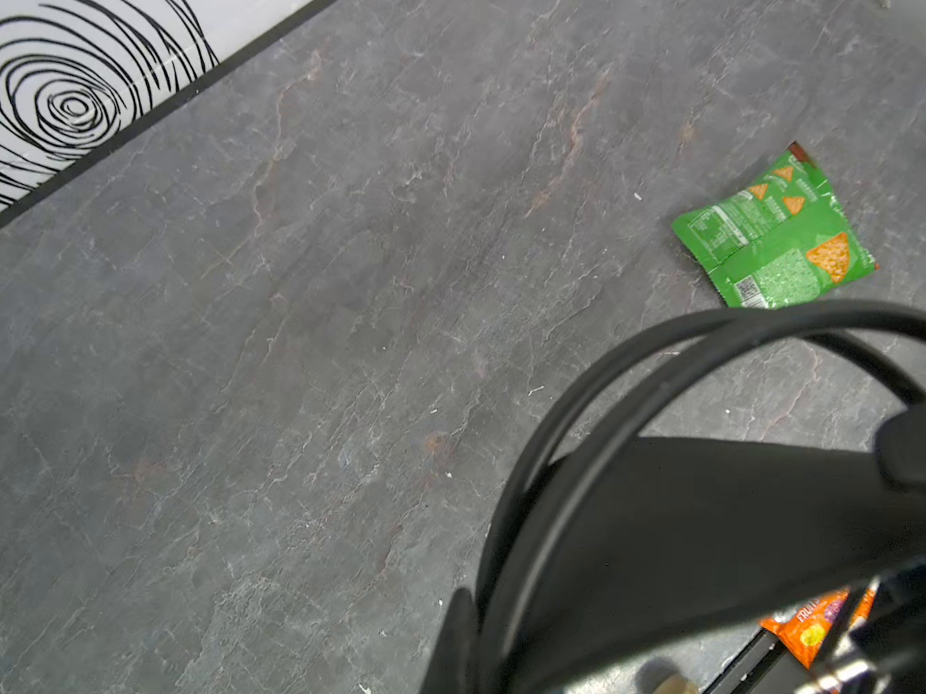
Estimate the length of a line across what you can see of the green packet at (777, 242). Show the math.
Real span ≈ 12.8 cm
Edge pixels: (714, 284), (838, 203)
Span in the image = √((838 − 714)² + (284 − 203)²) = 148 px
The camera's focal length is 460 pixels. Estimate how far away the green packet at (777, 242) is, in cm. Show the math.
Distance = focal length × real span ÷ span in the image = 460 × 12.8 ÷ 148 = 39.8 cm
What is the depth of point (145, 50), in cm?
47.2
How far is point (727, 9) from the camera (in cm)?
49.4
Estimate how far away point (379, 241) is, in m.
0.440
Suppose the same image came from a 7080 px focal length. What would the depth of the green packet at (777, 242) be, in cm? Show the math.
Distance = focal length × real span ÷ span in the image = 7080 × 12.8 ÷ 148 = 612.3 cm
